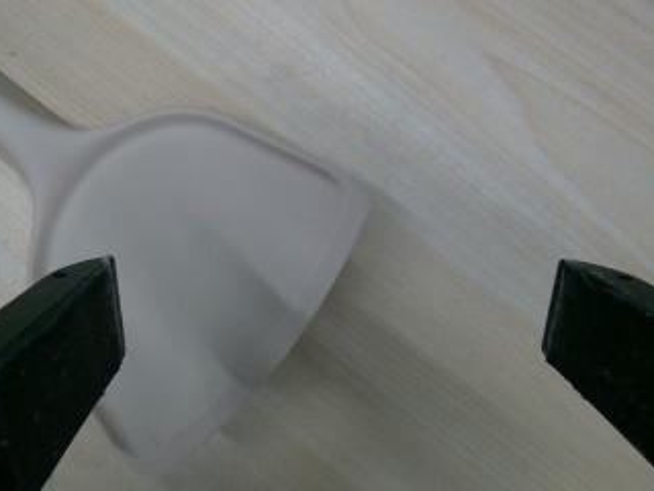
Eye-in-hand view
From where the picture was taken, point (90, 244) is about 15.3 centimetres away.
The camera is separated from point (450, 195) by 15.7 centimetres.
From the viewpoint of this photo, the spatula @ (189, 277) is 15.3 centimetres away.
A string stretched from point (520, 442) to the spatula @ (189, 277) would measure 12.3 centimetres.
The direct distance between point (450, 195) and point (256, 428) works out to 10.4 centimetres.
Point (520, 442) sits 14.9 centimetres from the camera.
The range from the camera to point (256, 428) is 14.8 centimetres.
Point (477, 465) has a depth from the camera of 14.8 centimetres.
